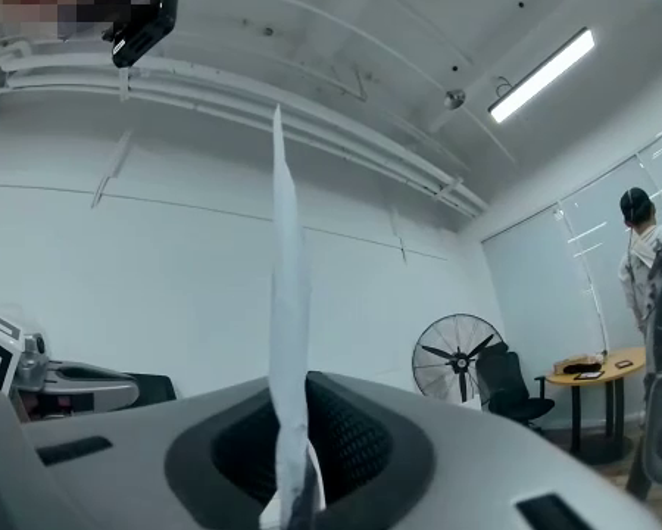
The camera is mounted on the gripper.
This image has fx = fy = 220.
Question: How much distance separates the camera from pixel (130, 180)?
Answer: Roughly 1.05 m from the viewpoint.

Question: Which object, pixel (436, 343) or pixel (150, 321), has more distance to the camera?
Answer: My answer is pixel (436, 343).

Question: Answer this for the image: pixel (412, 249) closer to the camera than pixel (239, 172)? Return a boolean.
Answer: false

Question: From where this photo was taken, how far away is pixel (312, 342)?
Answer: 1.35 m from the camera.

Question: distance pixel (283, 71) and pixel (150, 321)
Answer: It comes to 2.32 m.

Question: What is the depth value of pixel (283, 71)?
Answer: Depth: 1.68 m.

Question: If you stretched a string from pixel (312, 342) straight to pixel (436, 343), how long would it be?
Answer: That's roughly 1.09 m.

